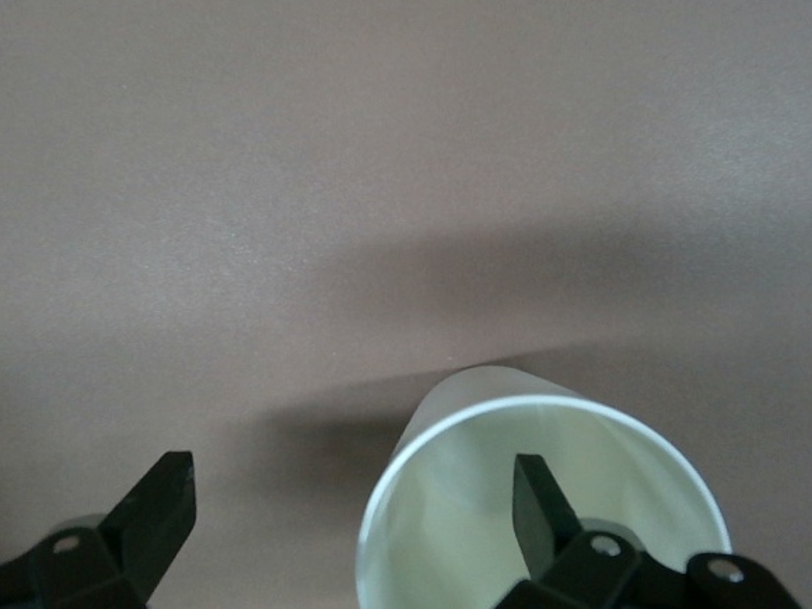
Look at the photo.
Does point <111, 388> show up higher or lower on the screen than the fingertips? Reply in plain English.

In the picture, point <111, 388> appears higher than the fingertips.

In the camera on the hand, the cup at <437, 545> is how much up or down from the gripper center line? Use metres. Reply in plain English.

Roughly 0.026 meters down.

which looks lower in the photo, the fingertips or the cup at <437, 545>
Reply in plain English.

The cup at <437, 545> is lower in the photo.

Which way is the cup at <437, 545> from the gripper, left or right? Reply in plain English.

Hmm, right.

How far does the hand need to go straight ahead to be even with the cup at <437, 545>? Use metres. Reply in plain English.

Something like 0.010 meters.

